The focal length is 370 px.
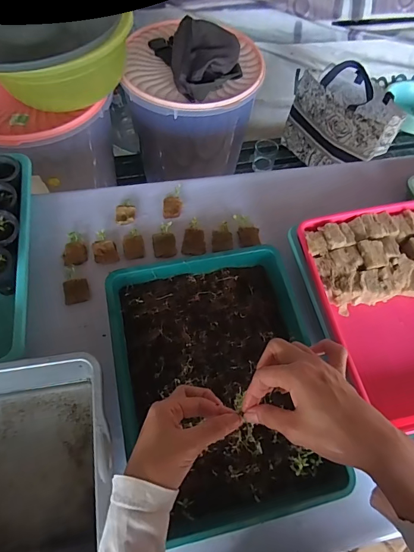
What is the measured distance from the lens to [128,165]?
128.2 cm

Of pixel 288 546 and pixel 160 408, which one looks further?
pixel 288 546

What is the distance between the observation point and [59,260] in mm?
570

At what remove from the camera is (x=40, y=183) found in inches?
31.60

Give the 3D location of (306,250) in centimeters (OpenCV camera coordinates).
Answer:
(14.7, -3.8, 54.3)

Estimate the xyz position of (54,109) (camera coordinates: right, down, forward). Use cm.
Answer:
(-30.3, -33.1, 72.9)

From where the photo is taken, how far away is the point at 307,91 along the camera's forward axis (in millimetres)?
1074

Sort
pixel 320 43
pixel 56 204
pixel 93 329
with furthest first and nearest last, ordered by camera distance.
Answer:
pixel 320 43 > pixel 56 204 > pixel 93 329

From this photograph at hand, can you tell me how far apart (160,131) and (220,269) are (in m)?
0.506

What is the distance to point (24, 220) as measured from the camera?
54.5 centimetres

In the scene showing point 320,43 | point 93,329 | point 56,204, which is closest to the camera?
point 93,329

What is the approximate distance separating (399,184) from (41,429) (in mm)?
746

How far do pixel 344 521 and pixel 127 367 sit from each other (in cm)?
33.4

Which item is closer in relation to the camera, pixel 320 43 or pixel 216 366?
pixel 216 366

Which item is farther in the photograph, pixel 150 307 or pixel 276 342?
pixel 150 307

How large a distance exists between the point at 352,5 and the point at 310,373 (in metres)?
1.439

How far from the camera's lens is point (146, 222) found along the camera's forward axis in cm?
61.3

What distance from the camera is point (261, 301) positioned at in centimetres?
55.9

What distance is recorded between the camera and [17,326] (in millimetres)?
487

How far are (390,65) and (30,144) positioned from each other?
4.388ft

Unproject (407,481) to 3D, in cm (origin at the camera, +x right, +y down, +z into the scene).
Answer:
(14.4, 14.8, 26.4)

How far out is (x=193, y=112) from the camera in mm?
783

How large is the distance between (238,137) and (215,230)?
487 mm
